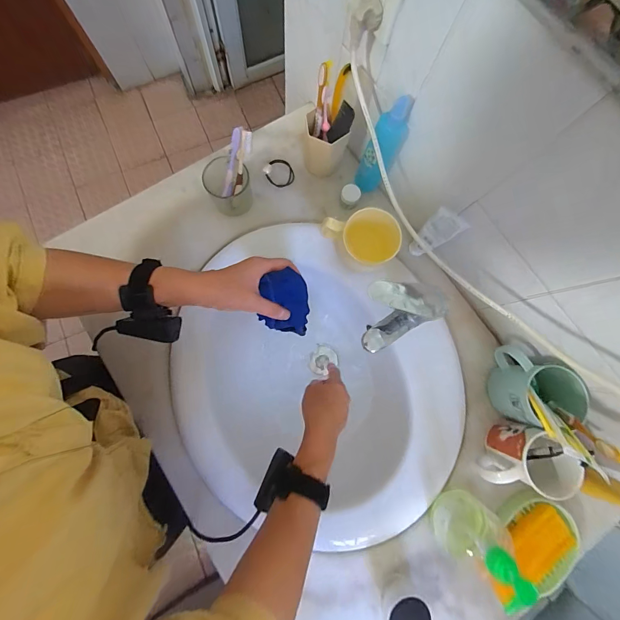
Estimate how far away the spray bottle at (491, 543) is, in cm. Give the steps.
Endpoints: (435, 499), (537, 602)
Real size ≈ 18.4 cm
Apparent size = √((537 - 435)² + (602 - 499)²) = 145 px
Focal length ≈ 340 px
Depth = focal length × real size / apparent size = 340 × 18.4 / 145 = 43.1 cm
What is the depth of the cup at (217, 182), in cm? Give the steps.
Endpoints: (226, 153), (226, 215)
Real size ≈ 10.5 cm
Apparent size = 215 - 153 = 62 px
Depth = focal length × real size / apparent size = 340 × 10.5 / 62 = 57.6 cm
